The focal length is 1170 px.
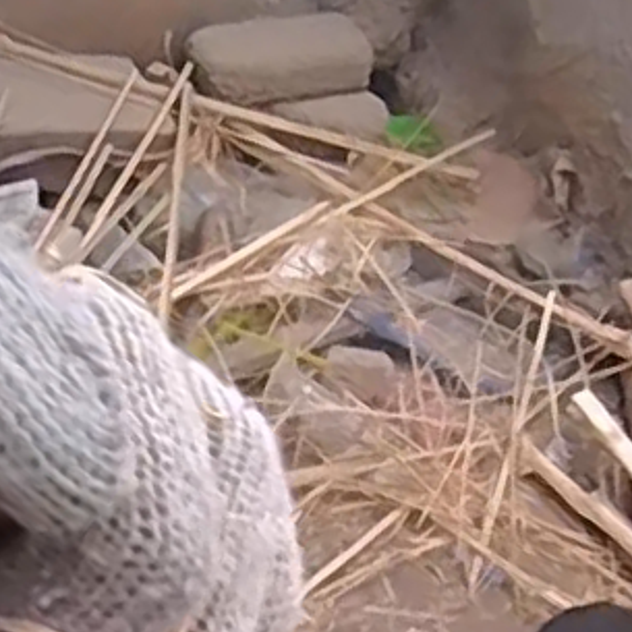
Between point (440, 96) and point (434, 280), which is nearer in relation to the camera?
point (434, 280)

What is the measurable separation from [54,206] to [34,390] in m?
1.049

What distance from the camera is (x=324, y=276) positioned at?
46.55 inches

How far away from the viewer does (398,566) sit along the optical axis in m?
1.006

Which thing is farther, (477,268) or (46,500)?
(477,268)

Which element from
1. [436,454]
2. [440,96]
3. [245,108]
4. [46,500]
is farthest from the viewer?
[440,96]

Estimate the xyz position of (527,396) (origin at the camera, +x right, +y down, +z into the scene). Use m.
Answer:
(0.192, 0.074, 1.075)

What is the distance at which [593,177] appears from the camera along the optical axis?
1289 millimetres

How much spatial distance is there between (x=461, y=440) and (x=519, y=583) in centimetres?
13.5

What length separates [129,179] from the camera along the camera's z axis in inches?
46.25

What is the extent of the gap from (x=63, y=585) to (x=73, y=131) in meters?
1.122

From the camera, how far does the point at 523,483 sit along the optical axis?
1.076 metres

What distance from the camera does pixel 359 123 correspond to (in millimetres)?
1334

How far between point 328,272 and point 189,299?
15.1 centimetres

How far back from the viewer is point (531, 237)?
52.88 inches

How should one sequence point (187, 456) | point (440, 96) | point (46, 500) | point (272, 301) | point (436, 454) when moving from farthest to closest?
point (440, 96) > point (272, 301) > point (436, 454) > point (187, 456) > point (46, 500)

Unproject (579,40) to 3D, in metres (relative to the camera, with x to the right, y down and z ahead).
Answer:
(0.278, -0.292, 1.273)

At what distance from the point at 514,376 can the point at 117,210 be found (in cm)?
41.3

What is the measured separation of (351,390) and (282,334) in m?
0.087

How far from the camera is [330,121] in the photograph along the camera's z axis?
51.87 inches

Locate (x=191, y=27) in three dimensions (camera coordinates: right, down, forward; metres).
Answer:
(-0.145, -0.335, 1.365)

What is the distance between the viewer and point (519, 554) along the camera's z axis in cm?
102.9

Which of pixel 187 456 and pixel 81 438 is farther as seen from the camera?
pixel 187 456
